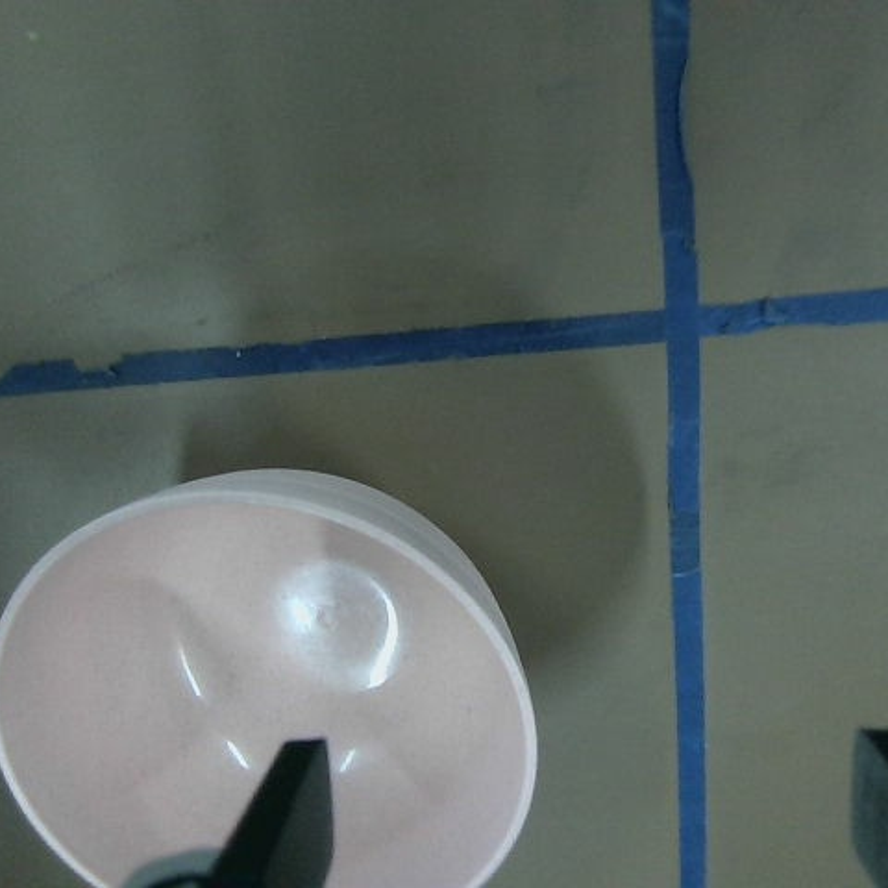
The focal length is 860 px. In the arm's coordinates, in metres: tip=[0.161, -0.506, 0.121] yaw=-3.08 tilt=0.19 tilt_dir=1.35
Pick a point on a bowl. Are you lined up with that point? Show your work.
Bowl: at (235, 615)
Where the gripper would land: (580, 522)
Error right in the picture ≈ -0.114 m
Error up in the picture ≈ -0.030 m
Picture right, in the arm's axes = (cos(yaw), sin(yaw)) = (cos(-3.08), sin(-3.08)) = (-0.998, -0.062)
Picture up, in the arm's axes = (-sin(yaw), cos(yaw)) = (0.062, -0.998)
Move = error right · picture right + error up · picture up = -0.114 · (-0.998, -0.062) + (-0.030) · (0.062, -0.998) = (0.112, 0.037) m
Target = tip + move = (0.161, -0.506) + (0.112, 0.037) = (0.273, -0.469) m
Distance to move = √(0.112² + 0.037²) = 0.118 m
Lined up (within 0.02 m)? 0.118 ≥ 0.02, so no
